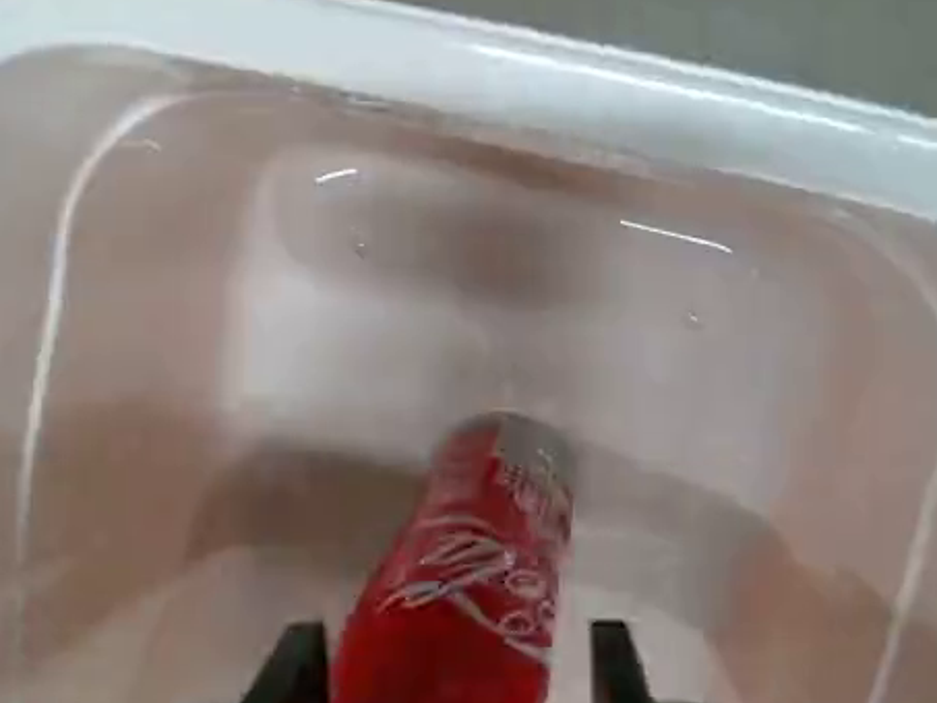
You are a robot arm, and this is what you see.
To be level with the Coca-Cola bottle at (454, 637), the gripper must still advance 0.9 centimetres.
